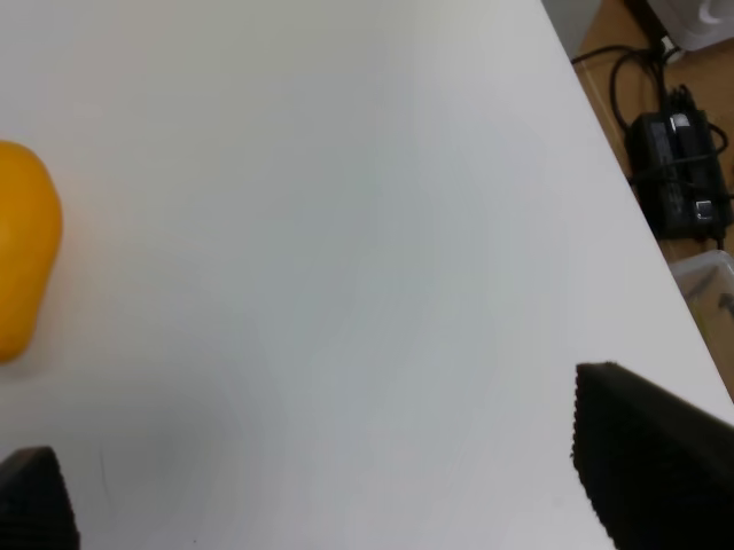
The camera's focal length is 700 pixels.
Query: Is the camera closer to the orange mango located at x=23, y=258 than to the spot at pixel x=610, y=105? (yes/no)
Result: Yes.
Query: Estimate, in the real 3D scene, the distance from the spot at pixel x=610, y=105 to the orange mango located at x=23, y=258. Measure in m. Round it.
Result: roughly 1.00 m
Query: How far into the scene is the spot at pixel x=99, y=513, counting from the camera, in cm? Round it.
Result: About 34 cm from the camera.
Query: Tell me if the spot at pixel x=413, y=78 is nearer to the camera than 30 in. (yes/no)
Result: Yes.
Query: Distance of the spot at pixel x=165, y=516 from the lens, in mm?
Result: Roughly 339 mm from the viewpoint.
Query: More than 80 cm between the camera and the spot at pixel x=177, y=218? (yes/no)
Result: No.
